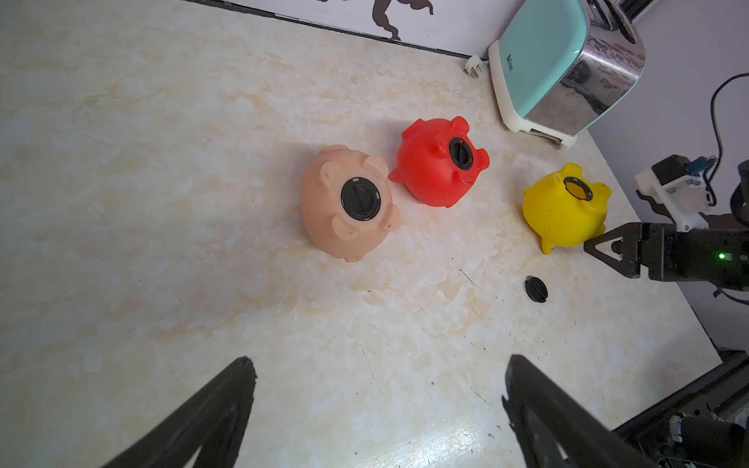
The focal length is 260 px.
- Would the red piggy bank seen at (441, 163) turn out narrow enough for fingers spreading to 20 centimeters? Write 1 for yes and 0 for no.
- 1
- If the robot picked up the red piggy bank seen at (441, 163), would it need to carry it left or right to reach the toaster?
- right
- Tell me whether the toaster needs to go down or up in the image to reach the red piggy bank seen at (441, 163).
- down
- Looking from the toaster in the image, is the yellow piggy bank seen at (563, 203) up or down?
- down
